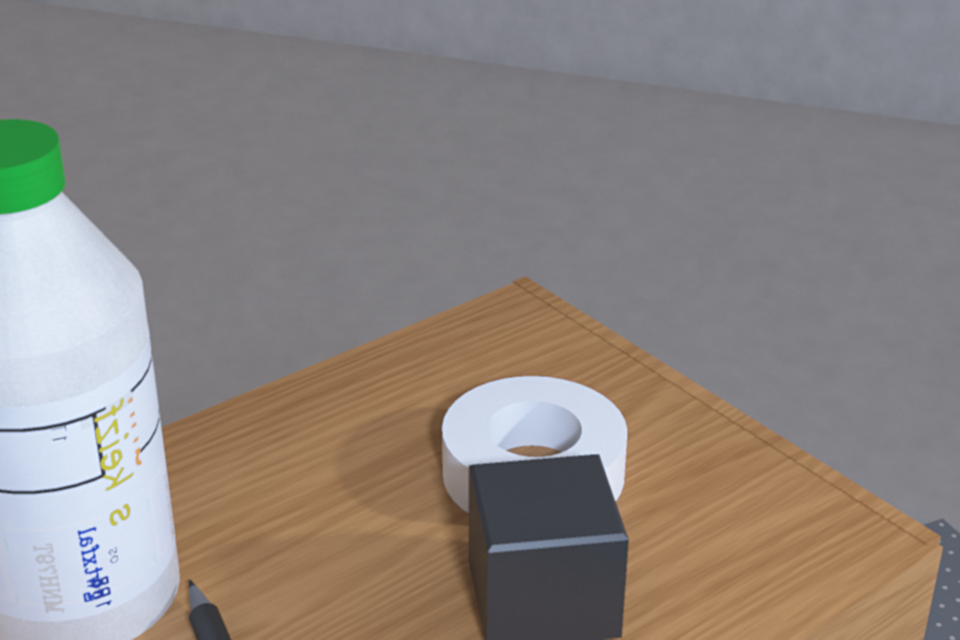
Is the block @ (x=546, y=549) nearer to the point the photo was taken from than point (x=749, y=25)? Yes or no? yes
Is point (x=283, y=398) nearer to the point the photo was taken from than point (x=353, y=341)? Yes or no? yes
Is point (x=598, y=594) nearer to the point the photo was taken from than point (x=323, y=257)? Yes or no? yes
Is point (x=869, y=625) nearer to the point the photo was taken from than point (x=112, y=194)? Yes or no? yes
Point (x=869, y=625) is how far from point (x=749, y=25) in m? roughly 3.3 m
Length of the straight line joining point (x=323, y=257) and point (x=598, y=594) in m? roughly 2.6 m
